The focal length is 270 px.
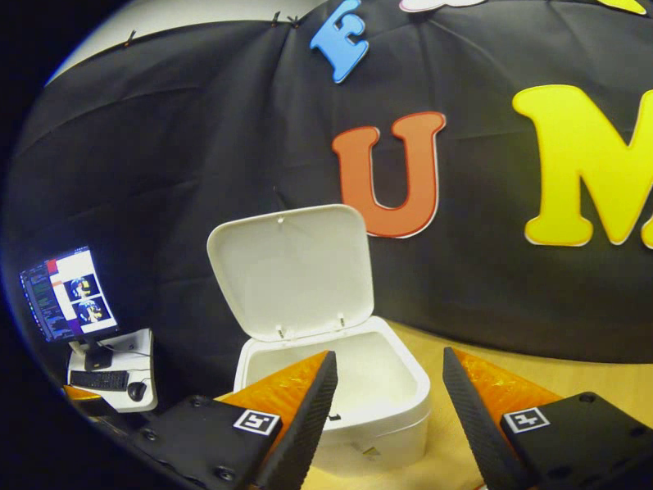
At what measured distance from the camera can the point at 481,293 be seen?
17.20 inches

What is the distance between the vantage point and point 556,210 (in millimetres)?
285

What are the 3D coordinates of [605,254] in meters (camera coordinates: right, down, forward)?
(0.411, 0.020, 0.226)

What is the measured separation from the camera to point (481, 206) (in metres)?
0.390

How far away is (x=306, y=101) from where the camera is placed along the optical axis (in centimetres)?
68.9

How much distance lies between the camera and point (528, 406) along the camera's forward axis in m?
0.059

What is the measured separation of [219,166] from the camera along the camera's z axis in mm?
727

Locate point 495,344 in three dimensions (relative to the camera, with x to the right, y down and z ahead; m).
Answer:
(0.366, 0.265, 0.466)

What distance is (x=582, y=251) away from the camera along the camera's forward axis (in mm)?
259

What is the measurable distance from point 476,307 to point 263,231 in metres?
0.436

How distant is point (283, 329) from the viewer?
0.348 metres

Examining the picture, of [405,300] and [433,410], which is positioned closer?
[433,410]

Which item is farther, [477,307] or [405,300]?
[405,300]

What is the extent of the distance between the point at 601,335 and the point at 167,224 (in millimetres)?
1322

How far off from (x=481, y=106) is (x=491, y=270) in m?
0.344

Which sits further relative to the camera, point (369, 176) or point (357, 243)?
point (369, 176)

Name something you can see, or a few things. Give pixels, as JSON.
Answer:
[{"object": "bin", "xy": [357, 404]}]

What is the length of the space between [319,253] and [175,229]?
809mm
